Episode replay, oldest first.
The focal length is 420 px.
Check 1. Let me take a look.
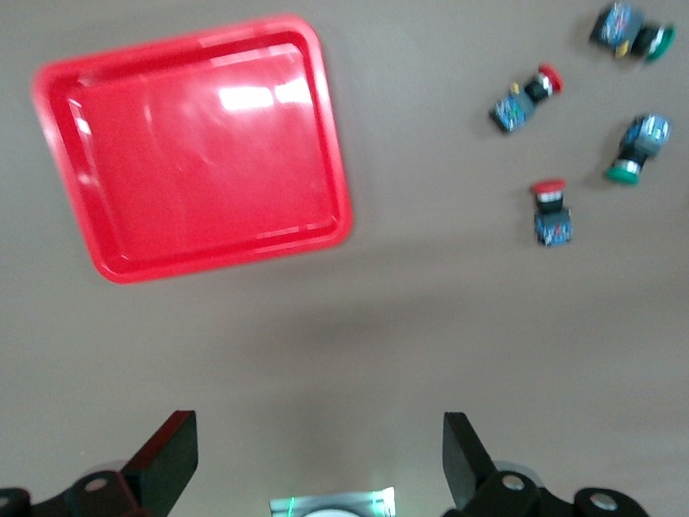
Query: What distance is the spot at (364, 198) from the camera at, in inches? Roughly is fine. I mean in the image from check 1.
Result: Somewhere near 21in.
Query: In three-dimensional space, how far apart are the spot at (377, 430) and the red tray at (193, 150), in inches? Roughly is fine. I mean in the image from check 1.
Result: approx 18in
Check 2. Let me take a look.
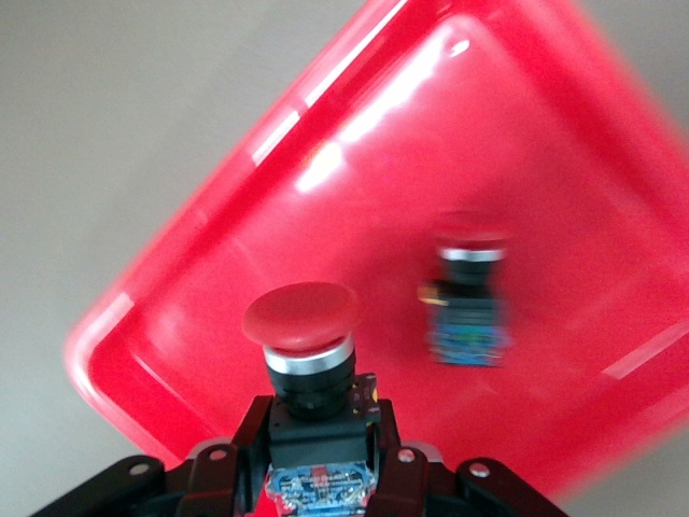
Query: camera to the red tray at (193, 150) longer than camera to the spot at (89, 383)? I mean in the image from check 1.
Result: no
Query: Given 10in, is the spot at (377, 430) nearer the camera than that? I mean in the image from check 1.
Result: no
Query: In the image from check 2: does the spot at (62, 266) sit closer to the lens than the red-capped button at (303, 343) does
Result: no
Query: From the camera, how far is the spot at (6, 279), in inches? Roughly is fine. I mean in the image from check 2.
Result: The spot at (6, 279) sits about 11in away.
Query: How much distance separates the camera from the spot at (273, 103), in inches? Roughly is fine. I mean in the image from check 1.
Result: 20in.
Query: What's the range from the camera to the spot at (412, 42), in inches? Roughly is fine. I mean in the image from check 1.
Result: Its depth is about 19in.
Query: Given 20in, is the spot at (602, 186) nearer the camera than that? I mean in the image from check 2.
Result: yes
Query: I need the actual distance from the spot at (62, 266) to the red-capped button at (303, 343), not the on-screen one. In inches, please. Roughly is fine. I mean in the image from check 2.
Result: It comes to 9in.
